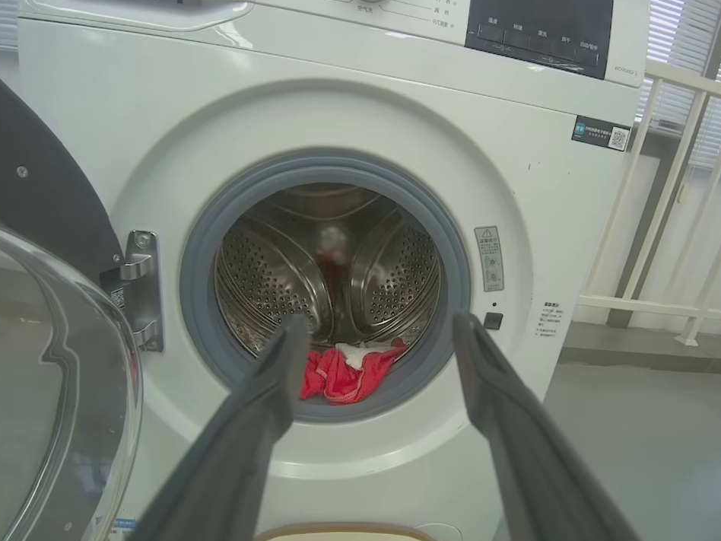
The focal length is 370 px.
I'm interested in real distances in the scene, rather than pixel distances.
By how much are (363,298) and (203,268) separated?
431mm

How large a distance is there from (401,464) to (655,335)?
1.52 metres

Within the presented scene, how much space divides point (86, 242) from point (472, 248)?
371mm

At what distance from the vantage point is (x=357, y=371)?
526mm

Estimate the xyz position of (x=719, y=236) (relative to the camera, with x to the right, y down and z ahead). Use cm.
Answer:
(142.8, -14.0, 134.4)

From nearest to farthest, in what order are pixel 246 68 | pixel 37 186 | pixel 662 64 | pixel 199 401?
1. pixel 37 186
2. pixel 246 68
3. pixel 199 401
4. pixel 662 64

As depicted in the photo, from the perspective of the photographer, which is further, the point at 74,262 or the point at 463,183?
the point at 463,183

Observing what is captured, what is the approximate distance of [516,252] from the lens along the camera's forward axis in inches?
16.47

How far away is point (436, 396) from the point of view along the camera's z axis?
0.47m

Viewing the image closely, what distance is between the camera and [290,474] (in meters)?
0.48

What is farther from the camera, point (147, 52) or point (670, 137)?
point (670, 137)

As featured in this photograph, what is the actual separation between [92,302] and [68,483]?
0.16 metres

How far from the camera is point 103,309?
0.24 m

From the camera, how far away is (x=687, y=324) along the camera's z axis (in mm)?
1398

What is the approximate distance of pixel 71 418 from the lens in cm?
27.8

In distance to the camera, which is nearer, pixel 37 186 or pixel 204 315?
pixel 37 186

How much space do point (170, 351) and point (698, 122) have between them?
173.2 centimetres

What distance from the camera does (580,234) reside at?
40.2cm

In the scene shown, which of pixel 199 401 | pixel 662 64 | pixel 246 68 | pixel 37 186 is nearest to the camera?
pixel 37 186

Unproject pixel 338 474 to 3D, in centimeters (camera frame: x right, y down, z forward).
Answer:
(-3.0, 27.7, 48.3)

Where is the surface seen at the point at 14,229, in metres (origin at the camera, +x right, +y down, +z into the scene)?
(-0.227, -0.027, 0.245)

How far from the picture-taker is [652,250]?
1.40 m

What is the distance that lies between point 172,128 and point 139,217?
0.10 m
